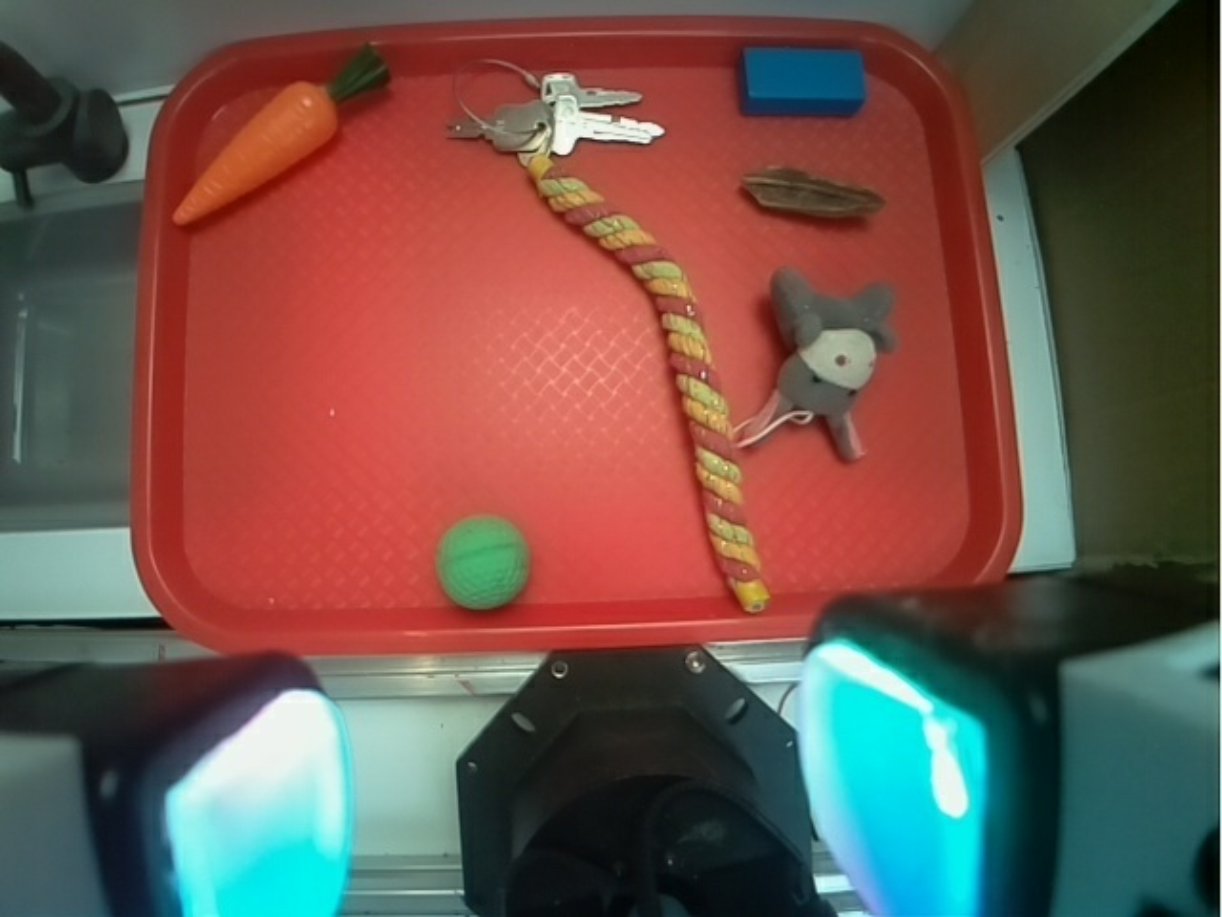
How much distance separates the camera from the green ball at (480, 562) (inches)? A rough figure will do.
10
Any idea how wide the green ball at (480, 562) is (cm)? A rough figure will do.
4
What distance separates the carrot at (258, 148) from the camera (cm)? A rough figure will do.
28
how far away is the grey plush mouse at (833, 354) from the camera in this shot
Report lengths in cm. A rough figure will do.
26
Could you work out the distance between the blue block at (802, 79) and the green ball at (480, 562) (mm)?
271
